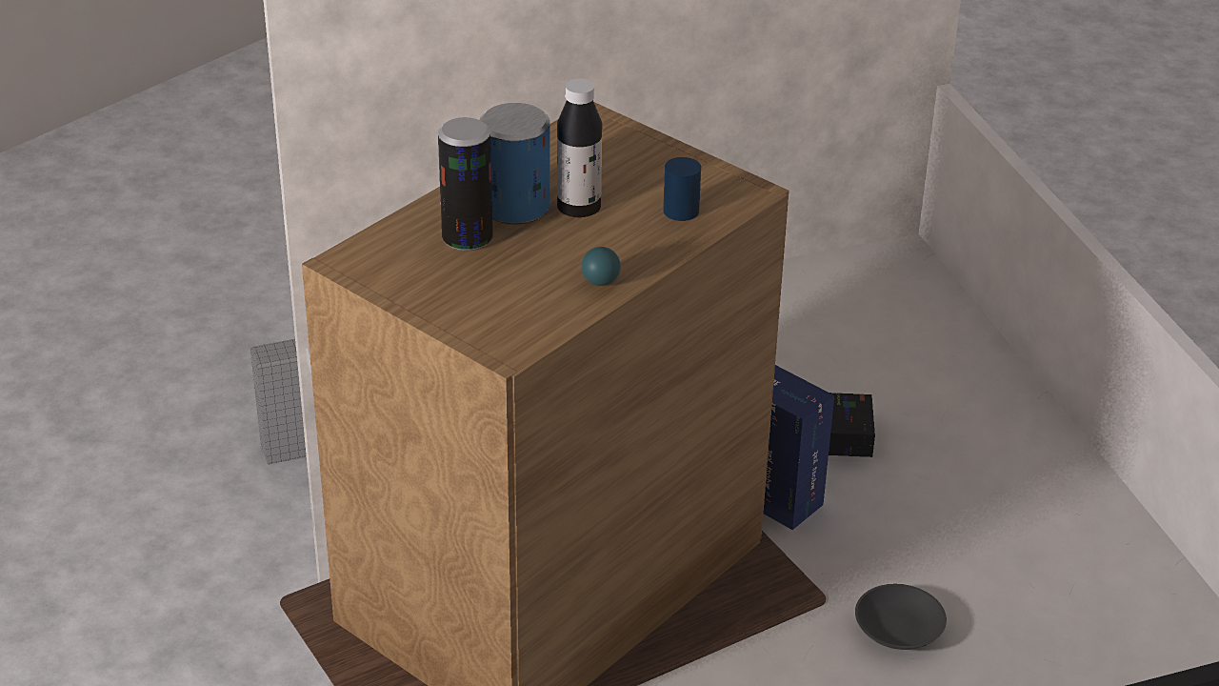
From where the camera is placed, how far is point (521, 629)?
86.20 inches

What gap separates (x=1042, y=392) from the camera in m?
2.810

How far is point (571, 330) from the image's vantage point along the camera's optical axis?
6.708ft

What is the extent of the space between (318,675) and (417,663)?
1.169 m

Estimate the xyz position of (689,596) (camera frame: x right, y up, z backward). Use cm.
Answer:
(9.5, -30.2, -246.4)

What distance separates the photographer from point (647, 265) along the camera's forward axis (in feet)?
7.010

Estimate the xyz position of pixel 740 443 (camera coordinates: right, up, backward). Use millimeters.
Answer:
(152, -117, -2404)

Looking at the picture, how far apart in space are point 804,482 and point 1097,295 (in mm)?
456

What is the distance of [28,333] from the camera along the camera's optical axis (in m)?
4.219

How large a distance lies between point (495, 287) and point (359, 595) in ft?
1.530

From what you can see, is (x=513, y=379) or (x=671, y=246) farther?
(x=671, y=246)

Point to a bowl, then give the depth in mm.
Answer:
(900, 616), 2452 mm

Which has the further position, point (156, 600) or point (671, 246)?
point (156, 600)

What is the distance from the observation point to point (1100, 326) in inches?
104.10

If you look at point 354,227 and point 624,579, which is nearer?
point 624,579

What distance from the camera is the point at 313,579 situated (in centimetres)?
365.3

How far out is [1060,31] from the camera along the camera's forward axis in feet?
17.466

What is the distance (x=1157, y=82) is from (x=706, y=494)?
3111mm
